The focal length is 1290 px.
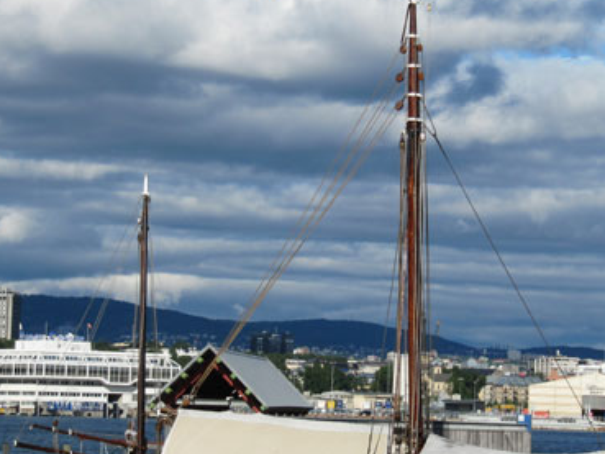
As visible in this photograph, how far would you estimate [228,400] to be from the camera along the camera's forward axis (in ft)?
209

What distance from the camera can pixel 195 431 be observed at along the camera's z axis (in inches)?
1900

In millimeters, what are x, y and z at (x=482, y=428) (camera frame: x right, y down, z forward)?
(8595, 9619, 61207)

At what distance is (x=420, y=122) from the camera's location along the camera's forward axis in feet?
177

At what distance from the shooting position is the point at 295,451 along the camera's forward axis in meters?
47.5

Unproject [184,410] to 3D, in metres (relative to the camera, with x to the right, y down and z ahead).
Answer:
(-4.40, 6.85, 48.35)

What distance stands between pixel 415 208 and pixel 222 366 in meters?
14.8

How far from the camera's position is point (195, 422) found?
158 feet

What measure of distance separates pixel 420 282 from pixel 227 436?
35.0ft

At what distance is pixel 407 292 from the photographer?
53.4 m

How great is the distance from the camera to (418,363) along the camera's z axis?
51.2m

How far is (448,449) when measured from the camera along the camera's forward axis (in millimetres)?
47062

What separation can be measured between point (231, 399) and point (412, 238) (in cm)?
1807

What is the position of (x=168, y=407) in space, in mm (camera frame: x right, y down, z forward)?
(-6000, 8063, 57966)

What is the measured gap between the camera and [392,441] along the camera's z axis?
49864 mm

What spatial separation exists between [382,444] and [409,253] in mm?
8314
